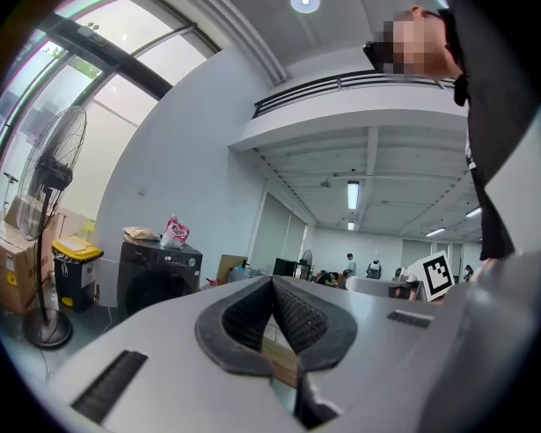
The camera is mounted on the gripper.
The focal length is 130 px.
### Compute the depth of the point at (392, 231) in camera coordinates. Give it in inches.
168.4 in.

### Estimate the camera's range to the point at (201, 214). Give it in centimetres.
172.2 cm.

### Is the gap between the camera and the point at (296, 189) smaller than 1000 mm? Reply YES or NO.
NO.

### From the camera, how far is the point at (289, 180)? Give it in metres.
3.151 m.

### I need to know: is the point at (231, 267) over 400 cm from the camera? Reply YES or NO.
NO.

